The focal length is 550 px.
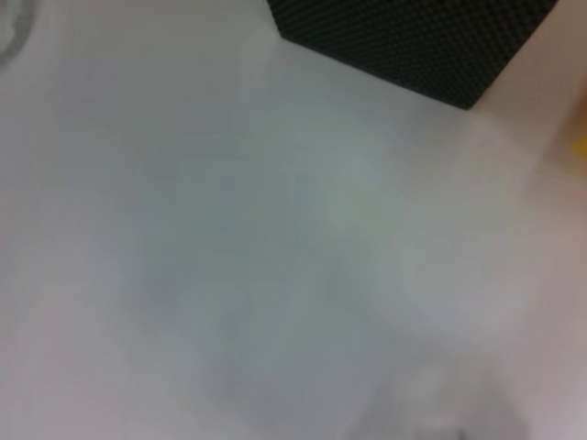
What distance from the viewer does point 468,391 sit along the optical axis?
7.12 inches

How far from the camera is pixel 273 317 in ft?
0.62

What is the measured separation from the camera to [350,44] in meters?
0.18

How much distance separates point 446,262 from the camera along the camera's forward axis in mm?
184

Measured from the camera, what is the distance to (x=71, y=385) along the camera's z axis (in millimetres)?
197

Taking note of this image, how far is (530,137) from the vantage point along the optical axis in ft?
0.60

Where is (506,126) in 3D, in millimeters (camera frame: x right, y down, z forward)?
(68, -31, 184)

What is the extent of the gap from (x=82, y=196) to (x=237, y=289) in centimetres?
6.5

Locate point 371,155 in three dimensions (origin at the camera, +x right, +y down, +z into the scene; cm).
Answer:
(2.4, -2.2, 18.8)

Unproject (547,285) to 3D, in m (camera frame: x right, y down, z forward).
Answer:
(0.079, 0.021, 0.180)

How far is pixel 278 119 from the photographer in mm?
193

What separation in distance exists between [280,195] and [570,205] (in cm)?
9.5

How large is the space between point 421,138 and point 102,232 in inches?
4.56

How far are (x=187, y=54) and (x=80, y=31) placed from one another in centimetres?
4.1

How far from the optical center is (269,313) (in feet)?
0.62

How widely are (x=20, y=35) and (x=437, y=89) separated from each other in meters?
0.15

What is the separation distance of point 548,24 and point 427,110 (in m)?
0.05

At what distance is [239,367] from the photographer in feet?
0.62
